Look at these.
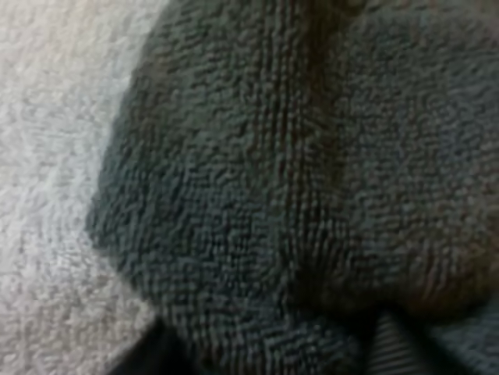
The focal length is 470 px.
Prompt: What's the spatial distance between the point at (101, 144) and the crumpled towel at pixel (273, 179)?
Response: Approximately 4.1 centimetres.

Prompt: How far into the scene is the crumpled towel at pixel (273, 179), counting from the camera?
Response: Approximately 11.3 centimetres.

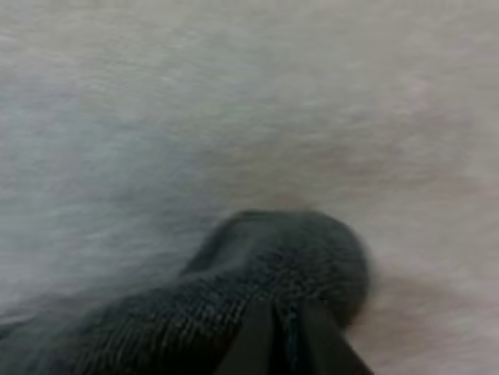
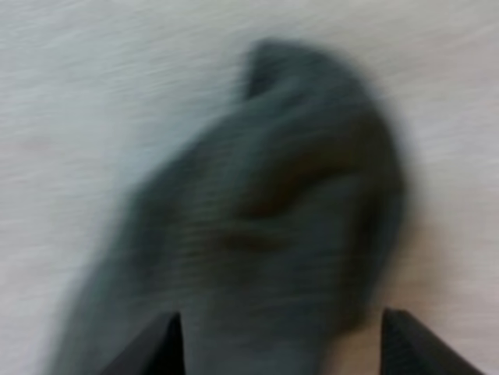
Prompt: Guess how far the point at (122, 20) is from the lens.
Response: Approximately 27.0 centimetres.

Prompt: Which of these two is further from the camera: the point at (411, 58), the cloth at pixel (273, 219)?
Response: The point at (411, 58).

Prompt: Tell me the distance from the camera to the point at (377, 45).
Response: Approximately 30.8 centimetres.

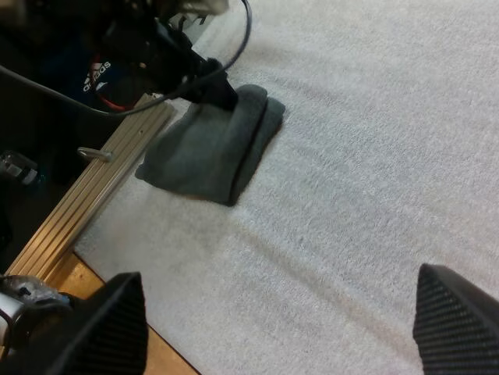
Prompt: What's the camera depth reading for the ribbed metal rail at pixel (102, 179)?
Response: Approximately 69.1 centimetres.

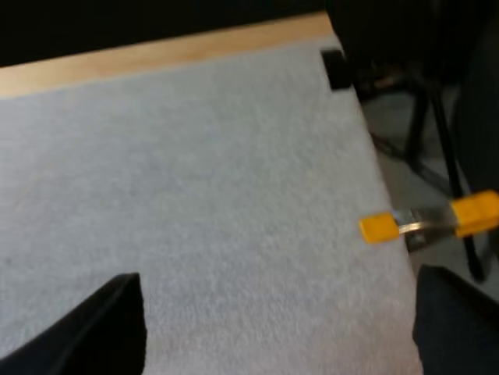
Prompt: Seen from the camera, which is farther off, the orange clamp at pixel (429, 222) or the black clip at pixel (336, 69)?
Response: The black clip.

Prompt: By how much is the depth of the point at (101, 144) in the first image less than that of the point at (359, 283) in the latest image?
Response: 33.7 centimetres.

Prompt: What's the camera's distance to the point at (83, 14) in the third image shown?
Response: Approximately 26.5 centimetres.

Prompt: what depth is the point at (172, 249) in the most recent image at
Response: Approximately 48.4 centimetres.

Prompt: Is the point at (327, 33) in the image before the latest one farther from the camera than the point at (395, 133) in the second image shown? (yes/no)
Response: Yes.

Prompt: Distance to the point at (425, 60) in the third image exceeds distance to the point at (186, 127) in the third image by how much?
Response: Approximately 4.3 centimetres.

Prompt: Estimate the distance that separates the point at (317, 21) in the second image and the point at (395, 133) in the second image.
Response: Approximately 7.4 centimetres.

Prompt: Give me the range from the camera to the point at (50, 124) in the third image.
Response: Approximately 25.7 centimetres.

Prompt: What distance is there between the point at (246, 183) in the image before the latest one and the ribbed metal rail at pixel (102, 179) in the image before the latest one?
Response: Approximately 25.1 centimetres.

